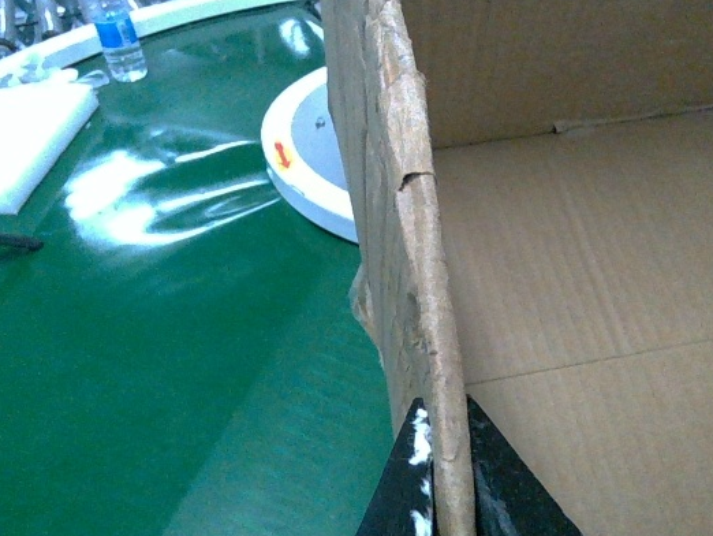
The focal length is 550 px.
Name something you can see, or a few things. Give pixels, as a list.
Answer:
- white round hub [305,160]
- water bottle [116,23]

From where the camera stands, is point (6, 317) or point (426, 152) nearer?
point (426, 152)

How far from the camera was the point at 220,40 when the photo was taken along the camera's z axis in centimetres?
112.5

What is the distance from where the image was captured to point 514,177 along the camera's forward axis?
32.8cm

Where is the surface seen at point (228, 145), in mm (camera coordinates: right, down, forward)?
(-183, -176, 818)

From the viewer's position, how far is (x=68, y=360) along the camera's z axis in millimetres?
530

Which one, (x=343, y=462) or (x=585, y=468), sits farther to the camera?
(x=343, y=462)

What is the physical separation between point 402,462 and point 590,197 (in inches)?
11.30

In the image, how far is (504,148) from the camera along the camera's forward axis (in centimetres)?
33.8

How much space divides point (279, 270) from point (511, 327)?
0.367 metres

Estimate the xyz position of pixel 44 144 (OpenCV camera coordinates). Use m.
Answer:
(-0.428, -0.170, 0.794)

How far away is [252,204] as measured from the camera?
70.4 cm

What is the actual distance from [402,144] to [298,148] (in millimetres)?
682

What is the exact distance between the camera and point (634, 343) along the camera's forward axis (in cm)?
27.1

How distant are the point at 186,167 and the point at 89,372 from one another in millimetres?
351

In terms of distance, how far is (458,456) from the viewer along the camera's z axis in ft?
0.246

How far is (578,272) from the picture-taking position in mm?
295

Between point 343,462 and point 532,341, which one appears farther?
point 343,462
